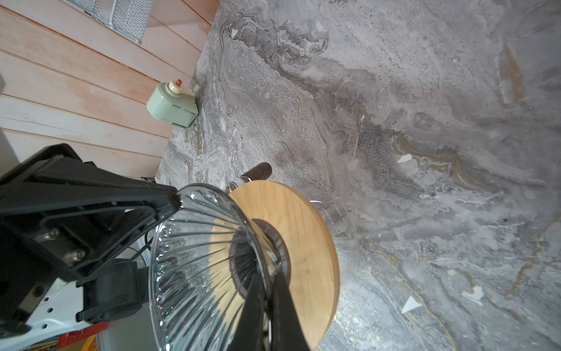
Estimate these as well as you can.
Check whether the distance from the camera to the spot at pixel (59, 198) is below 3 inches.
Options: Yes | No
No
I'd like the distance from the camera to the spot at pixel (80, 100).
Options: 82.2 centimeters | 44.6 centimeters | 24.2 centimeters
44.6 centimeters
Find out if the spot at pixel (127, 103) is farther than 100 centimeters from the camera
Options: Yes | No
No
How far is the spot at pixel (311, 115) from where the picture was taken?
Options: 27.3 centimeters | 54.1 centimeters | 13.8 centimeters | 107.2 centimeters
27.3 centimeters
